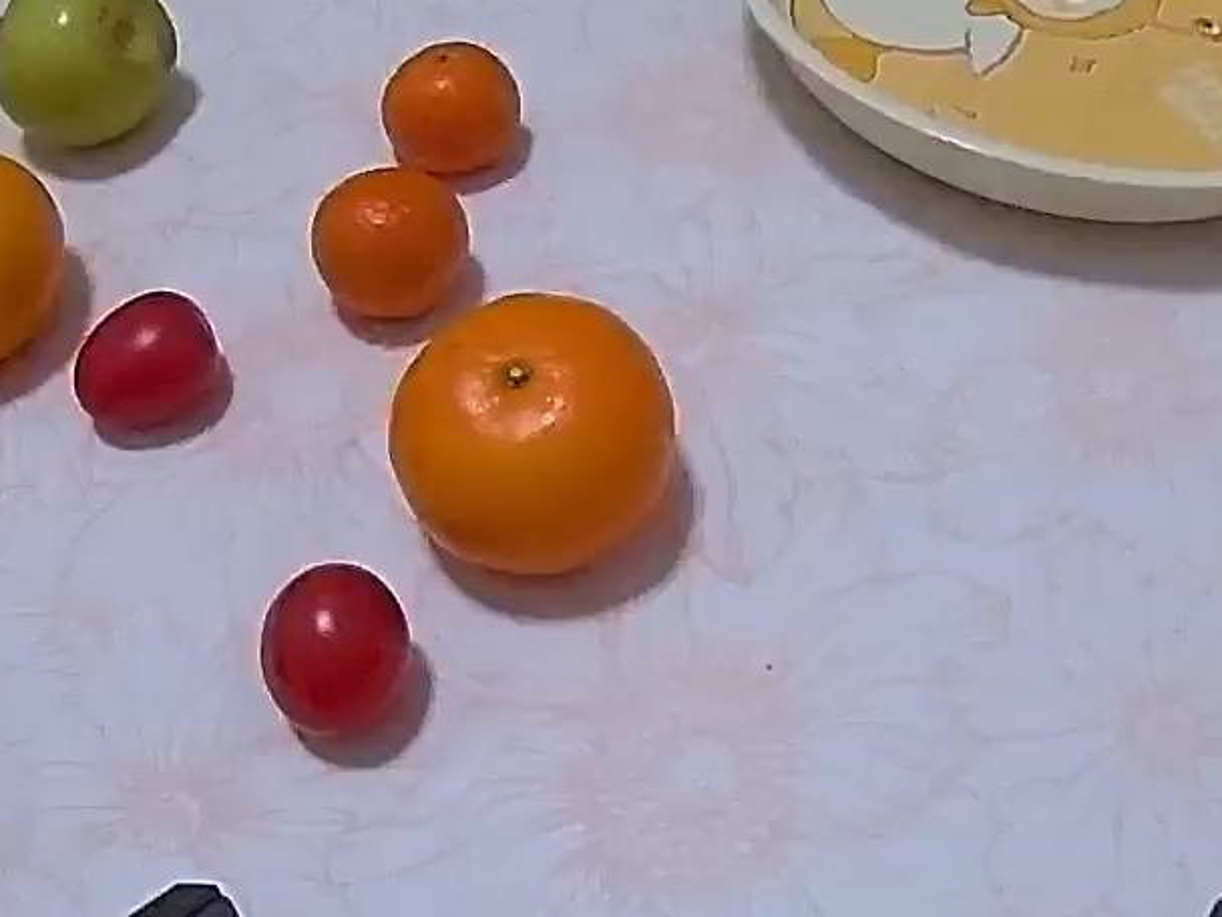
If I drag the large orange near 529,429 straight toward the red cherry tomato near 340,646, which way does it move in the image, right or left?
Left.
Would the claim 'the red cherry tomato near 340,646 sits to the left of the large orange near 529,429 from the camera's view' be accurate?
Yes.
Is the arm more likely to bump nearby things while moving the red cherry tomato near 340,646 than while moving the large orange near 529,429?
No.
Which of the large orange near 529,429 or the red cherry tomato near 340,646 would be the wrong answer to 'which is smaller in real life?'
The large orange.
